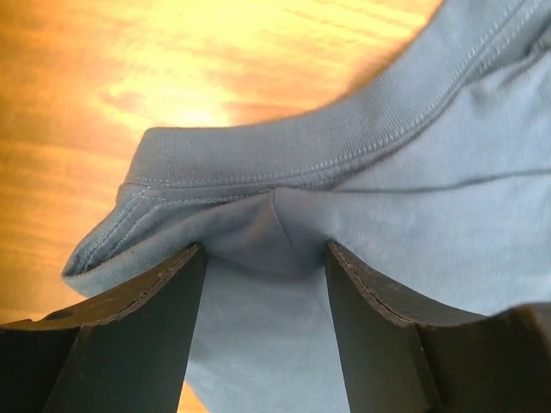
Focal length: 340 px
I'd like the distance from the camera to point <175, 220>.
[A] 14.8 cm
[B] 31.9 cm
A
what depth is point <415, 150> at
[A] 14.8 cm
[B] 27.3 cm
A
Tell me the distance from the viewpoint to point <392, 59>.
[A] 8.0 cm
[B] 13.9 cm
B
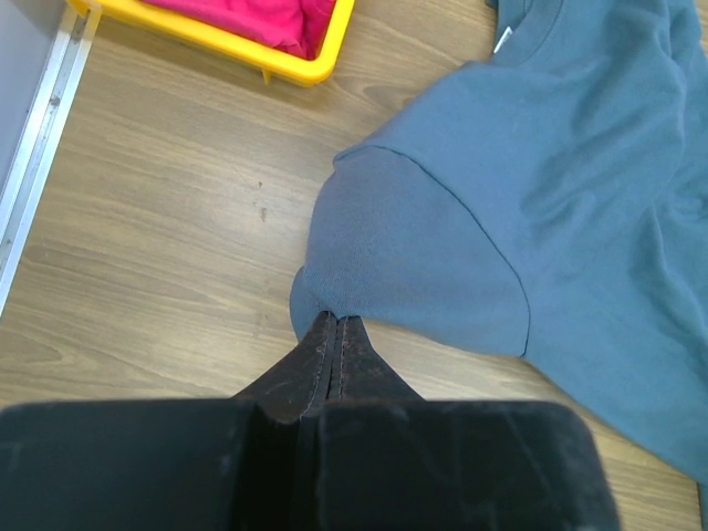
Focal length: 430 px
I'd like the distance from the camera to point <632, 361>.
[A] 25.0 cm
[B] 39.9 cm
B
what depth is point <207, 299> at
[A] 36.5 cm
[B] 67.9 cm
A
Tell me the distance from the viewpoint to point <575, 274>.
[A] 10.1 cm
[B] 38.5 cm
[C] 19.7 cm
[D] 5.1 cm
B
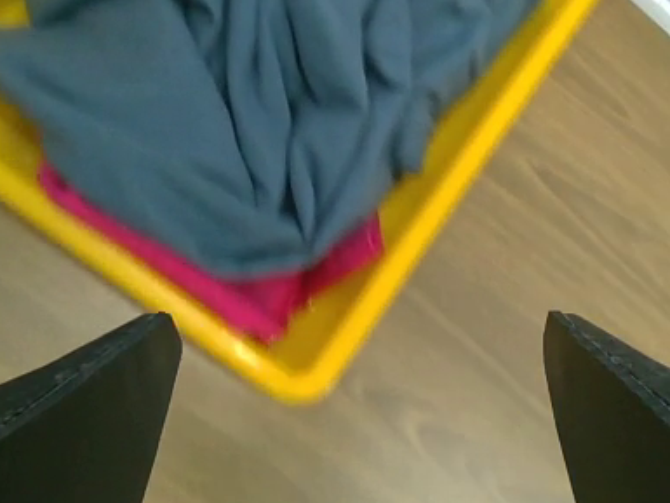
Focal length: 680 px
I'd like the distance from the camera to point <37, 6>.
[A] 57.4 cm
[B] 174.3 cm
[C] 100.0 cm
[D] 32.9 cm
D
what depth is point <230, 423> at
[A] 34.3 cm
[B] 68.5 cm
A
Tell me the distance from the viewpoint to point <655, 107>.
[A] 26.7 cm
[B] 43.3 cm
[C] 16.5 cm
B
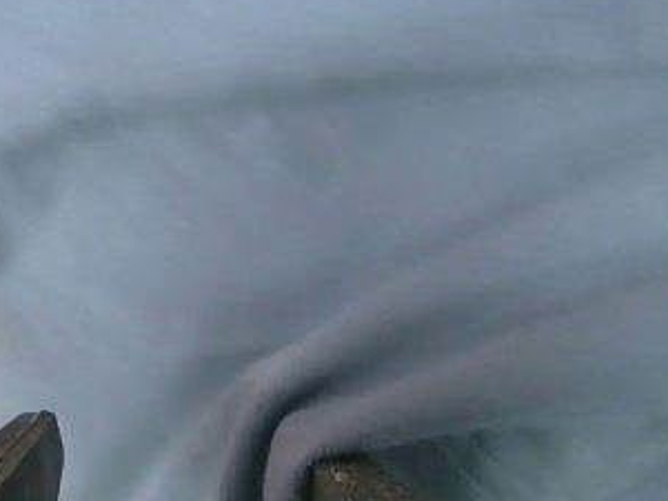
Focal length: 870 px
I'd like the distance from the camera to point <9, 415>.
[A] 19.7 cm
[B] 43.2 cm
A
what depth is point <555, 209> at
[A] 14.7 cm
[B] 41.7 cm
[C] 24.8 cm
[D] 70.1 cm
A
Tell me the distance from the viewpoint to point <289, 420>.
[A] 16.1 cm
[B] 68.2 cm
[C] 33.2 cm
[D] 140.4 cm
A
